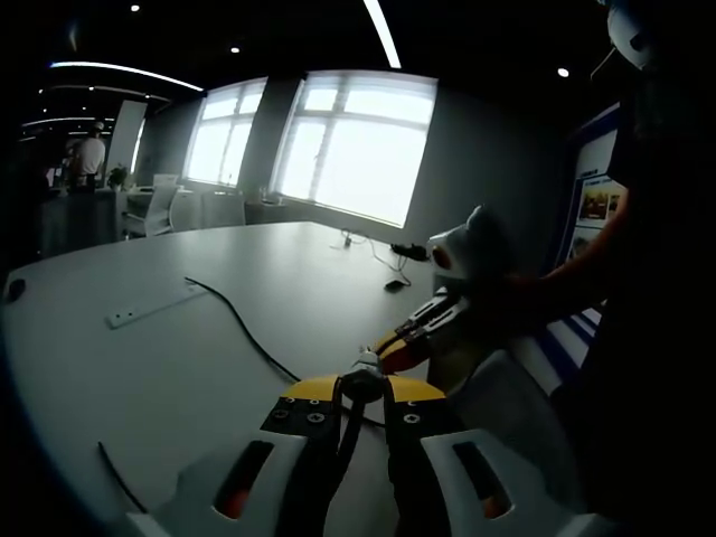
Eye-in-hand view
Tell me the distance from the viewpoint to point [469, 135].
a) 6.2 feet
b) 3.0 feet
a
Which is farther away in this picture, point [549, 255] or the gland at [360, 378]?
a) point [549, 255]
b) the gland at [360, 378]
a
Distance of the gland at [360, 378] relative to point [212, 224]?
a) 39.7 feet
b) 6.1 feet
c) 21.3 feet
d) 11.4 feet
b
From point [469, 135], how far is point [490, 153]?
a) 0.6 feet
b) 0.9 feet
b
